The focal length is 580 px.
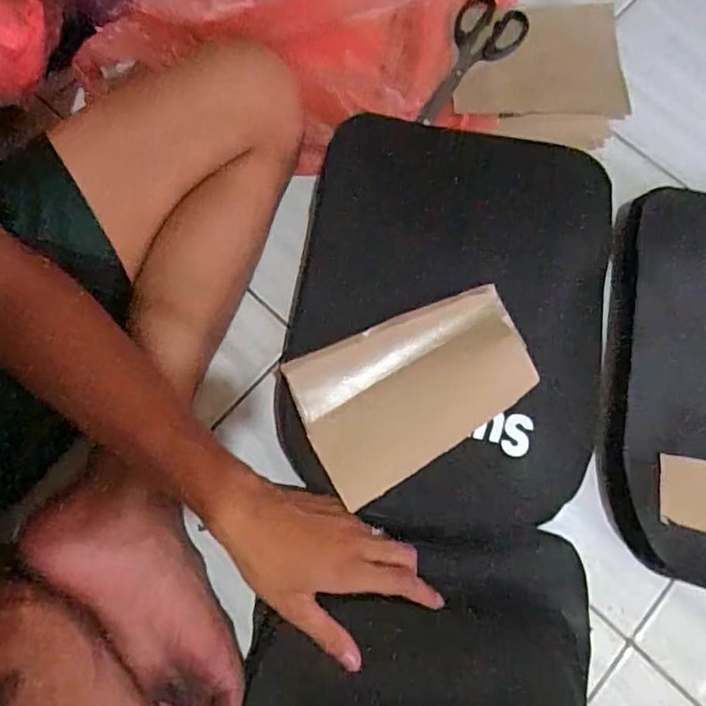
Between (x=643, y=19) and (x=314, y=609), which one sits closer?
(x=314, y=609)

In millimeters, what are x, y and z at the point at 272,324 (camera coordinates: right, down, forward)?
(-78, -29, 573)

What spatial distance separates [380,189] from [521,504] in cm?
31.5

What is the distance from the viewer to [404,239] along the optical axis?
1.846 ft

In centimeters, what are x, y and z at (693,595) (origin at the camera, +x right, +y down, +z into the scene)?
(29.1, 20.6, 50.1)

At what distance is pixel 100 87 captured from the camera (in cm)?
58.1

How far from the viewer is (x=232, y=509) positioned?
45.0 cm

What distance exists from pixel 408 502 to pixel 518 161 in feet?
1.06

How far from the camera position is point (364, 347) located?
48.6 centimetres

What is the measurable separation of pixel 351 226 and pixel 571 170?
21.5 centimetres

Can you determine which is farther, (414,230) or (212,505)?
(414,230)

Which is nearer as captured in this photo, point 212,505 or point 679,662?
point 212,505

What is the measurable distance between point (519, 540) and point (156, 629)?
297 mm

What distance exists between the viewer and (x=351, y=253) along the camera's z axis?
22.72 inches

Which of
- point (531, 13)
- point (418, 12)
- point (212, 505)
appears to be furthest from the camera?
point (418, 12)

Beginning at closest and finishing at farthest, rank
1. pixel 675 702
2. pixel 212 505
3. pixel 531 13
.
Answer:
pixel 212 505, pixel 675 702, pixel 531 13

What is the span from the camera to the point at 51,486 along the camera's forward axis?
0.47m

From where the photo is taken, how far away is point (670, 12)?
0.60 metres

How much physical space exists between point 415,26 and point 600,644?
2.208 feet

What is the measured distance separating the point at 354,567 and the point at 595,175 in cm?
40.2

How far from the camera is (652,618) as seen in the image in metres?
0.50

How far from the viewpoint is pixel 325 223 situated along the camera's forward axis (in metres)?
0.57

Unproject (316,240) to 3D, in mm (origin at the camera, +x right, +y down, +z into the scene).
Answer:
(-36, -114, 578)
